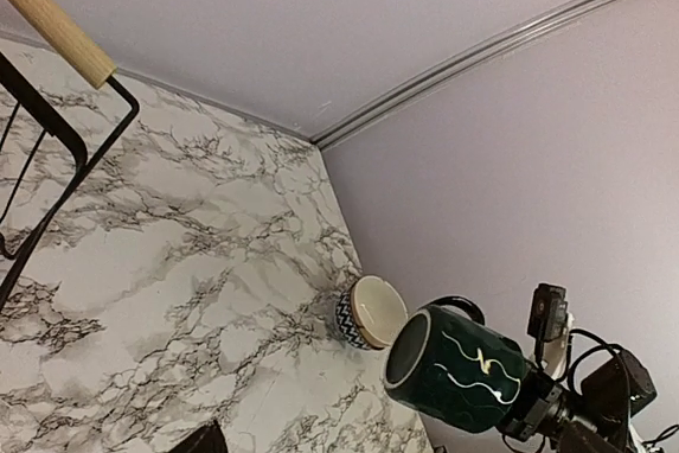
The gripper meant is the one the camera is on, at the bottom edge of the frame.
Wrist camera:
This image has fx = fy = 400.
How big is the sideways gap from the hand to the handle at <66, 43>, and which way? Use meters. Left by 0.173 m
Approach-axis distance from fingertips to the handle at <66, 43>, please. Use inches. Around 4.6 in
